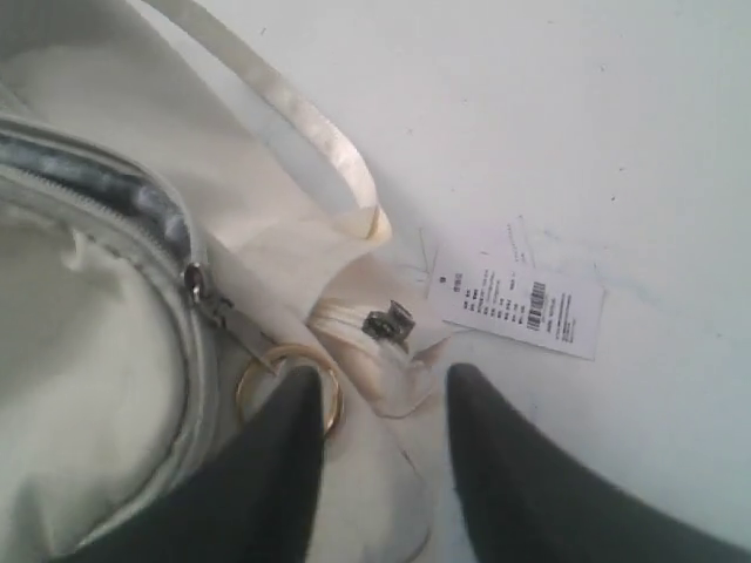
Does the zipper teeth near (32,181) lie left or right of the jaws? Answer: left
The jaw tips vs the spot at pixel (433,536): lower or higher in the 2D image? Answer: higher
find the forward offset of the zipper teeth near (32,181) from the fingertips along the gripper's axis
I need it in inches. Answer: 2
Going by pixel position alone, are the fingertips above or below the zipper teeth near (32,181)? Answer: below
